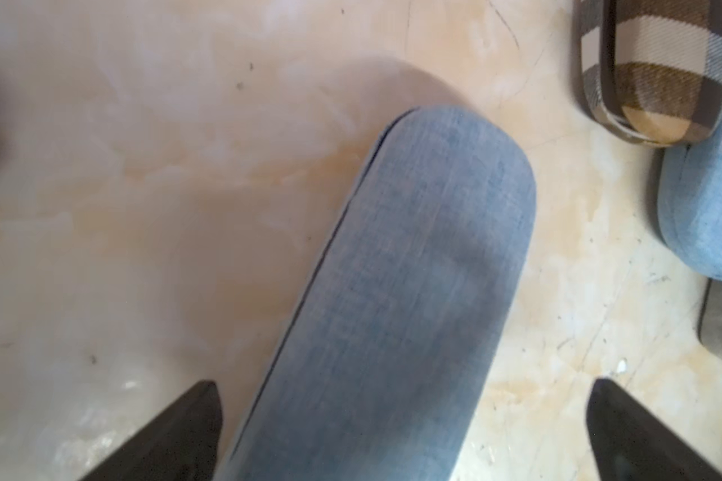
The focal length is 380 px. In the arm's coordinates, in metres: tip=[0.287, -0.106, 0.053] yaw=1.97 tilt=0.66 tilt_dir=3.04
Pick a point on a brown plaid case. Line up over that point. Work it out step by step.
Brown plaid case: pixel (657, 22)
Going straight down, the gripper lands at: (390, 386)
Offset right in the image ≈ 0.102 m
Offset up in the image ≈ 0.111 m
Image right, in the arm's axes = (cos(yaw), sin(yaw)) = (cos(1.97), sin(1.97)) = (-0.389, 0.921)
Image up, in the arm's axes = (-sin(yaw), cos(yaw)) = (-0.921, -0.389)
Move = offset right * image right + offset up * image up = 0.102 * (-0.389, 0.921) + 0.111 * (-0.921, -0.389) = (-0.142, 0.051) m
Target = tip + move = (0.287, -0.106) + (-0.142, 0.051) = (0.145, -0.055) m
Length of the move = sqrt((-0.142)^2 + 0.051^2) = 0.151 m
Lined up before moving (within 0.02 m)? 0.151 >= 0.02, so no
